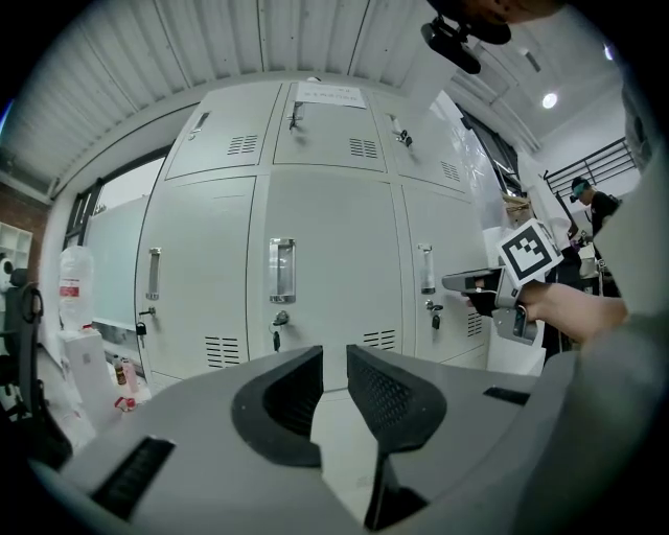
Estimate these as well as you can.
**Question:** Which is the more distant of pixel (202,268) and pixel (450,180)?
(a) pixel (450,180) (b) pixel (202,268)
**Answer:** a

**Question:** How far is pixel (448,363) located from pixel (361,147)?
(a) 11.5 in (b) 2.9 in (c) 22.7 in (d) 5.8 in
**Answer:** c

**Question:** Give me the range from the camera to pixel (303,164).
(a) 7.5 in (b) 4.7 in (c) 11.9 in (d) 3.0 in
**Answer:** c

**Question:** Am I right that pixel (194,222) is closer to the camera than pixel (461,247), or not?
(a) Yes (b) No
**Answer:** a

**Question:** What's the depth of pixel (448,363) in this frame?
(a) 5.5 in (b) 2.5 in (c) 11.9 in
**Answer:** c

**Question:** How far would I have to move to get from pixel (303,164) to pixel (202,268) in a straight line?
(a) 11.6 in (b) 3.8 in (c) 6.7 in
**Answer:** a

**Question:** What is the distance between the camera and pixel (361,147)?
(a) 13.1 in (b) 6.4 in
**Answer:** a

**Question:** How far from pixel (461,247) is pixel (450,180)?
(a) 3.1 in (b) 8.3 in (c) 13.7 in (d) 5.1 in
**Answer:** b

